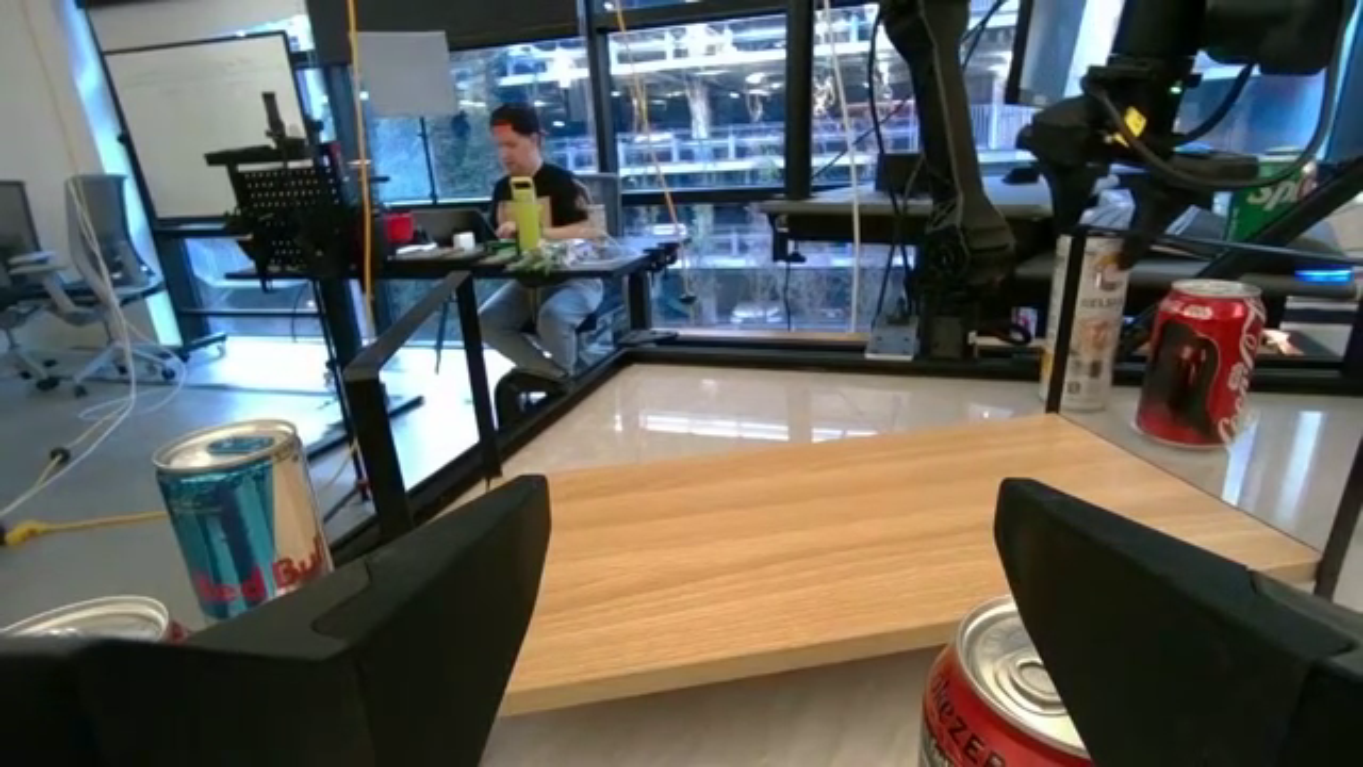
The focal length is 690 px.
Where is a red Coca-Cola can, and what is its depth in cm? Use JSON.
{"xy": [1208, 322], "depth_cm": 49.9}
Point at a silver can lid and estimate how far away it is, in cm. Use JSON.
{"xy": [228, 446], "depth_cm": 28.8}
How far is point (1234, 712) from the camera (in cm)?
6.2
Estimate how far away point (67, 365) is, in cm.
362.5
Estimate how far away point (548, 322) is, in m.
2.782
